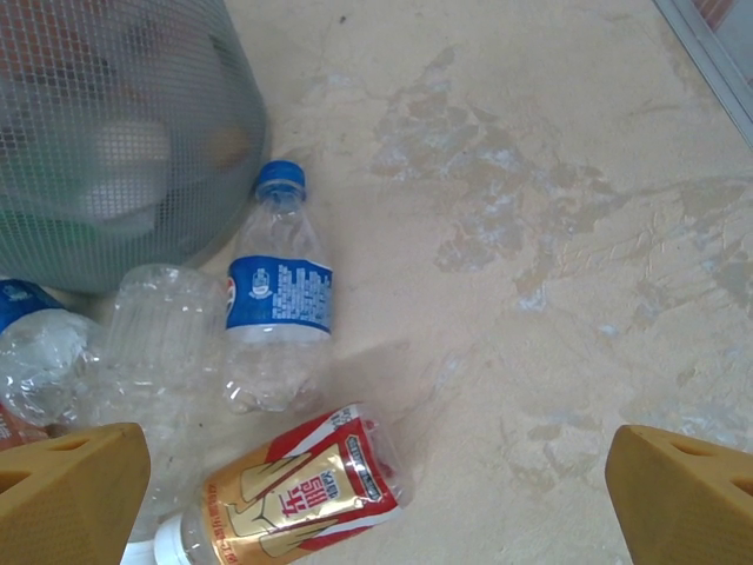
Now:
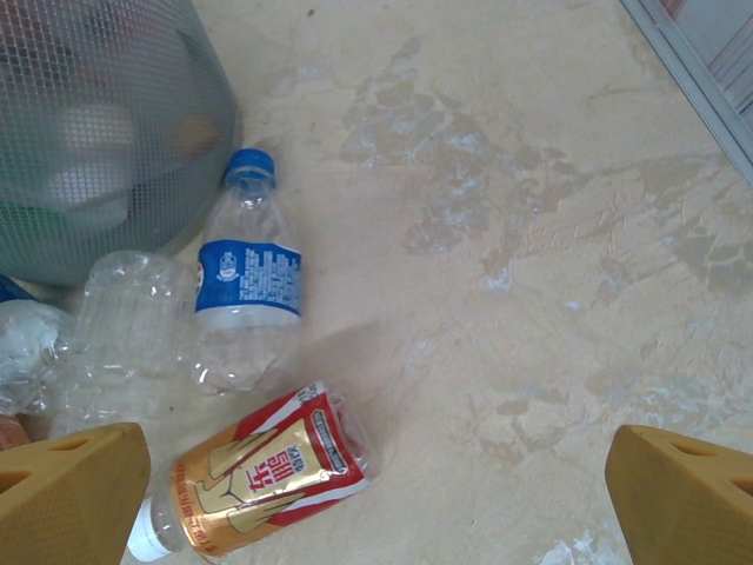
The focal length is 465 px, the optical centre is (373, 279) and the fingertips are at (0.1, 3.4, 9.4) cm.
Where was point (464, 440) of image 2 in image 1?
[494, 465]
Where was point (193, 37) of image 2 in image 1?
[225, 42]
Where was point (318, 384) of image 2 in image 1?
[352, 408]
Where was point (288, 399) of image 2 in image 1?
[322, 422]
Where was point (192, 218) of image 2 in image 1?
[221, 229]
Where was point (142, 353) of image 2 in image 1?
[173, 369]
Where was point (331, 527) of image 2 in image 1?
[357, 548]
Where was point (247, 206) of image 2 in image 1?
[279, 220]
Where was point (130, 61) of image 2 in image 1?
[164, 70]
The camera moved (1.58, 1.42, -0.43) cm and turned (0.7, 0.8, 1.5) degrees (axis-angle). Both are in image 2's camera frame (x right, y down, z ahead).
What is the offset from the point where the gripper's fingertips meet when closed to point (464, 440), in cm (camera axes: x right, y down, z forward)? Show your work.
In image 1: (494, 465)
Lens distortion: small
Without the rotation = (494, 465) rotated by (-0.7, -0.8, -1.5) degrees = (493, 468)
Shift in x = 493 − 464 = 29 px
Pixels from centre = 493 − 373 = 120 px
Depth = (focal length × move right − pixels from centre × move ahead) ÷ shift = (465 × 1.58 − 120 × (-0.43)) ÷ 29 = (734.7 − (-51.6)) ÷ 29 = 786.3 ÷ 29 = 27.1 cm
Right of the camera = (x − centre x) × depth ÷ focal length = (464 − 373) × 27.1 ÷ 465 = 5.3 cm
Down from the camera = (y − centre y) × depth ÷ focal length = (440 − 279) × 27.1 ÷ 465 = 9.4 cm
Offset = (right, down, depth) − fingertips = (5.3, 9.4, 27.1) − (0.1, 3.4, 9.4) = (5.2, 6.0, 17.7) cm
Would the fingertips close on that exact spot? no
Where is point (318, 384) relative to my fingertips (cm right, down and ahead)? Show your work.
In image 1: (352, 408)
Lens distortion: small
Without the rotation = (352, 408) rotated by (-0.7, -0.8, -1.5) degrees = (349, 415)
Shift in x = 349 − 318 = 31 px
Pixels from centre = 349 − 373 = -24 px
Depth = (focal length × move right − pixels from centre × move ahead) ÷ shift = (465 × 1.58 − (-24) × (-0.43)) ÷ 31 = (734.7 − 10.32) ÷ 31 = 724.38 ÷ 31 = 23.4 cm
Right of the camera = (x − centre x) × depth ÷ focal length = (318 − 373) × 23.4 ÷ 465 = -2.8 cm
Down from the camera = (y − centre y) × depth ÷ focal length = (384 − 279) × 23.4 ÷ 465 = 5.3 cm
Offset = (right, down, depth) − fingertips = (-2.8, 5.3, 23.4) − (0.1, 3.4, 9.4) = (-2.9, 1.9, 14.0) cm
Would the fingertips close on that exact spot? no
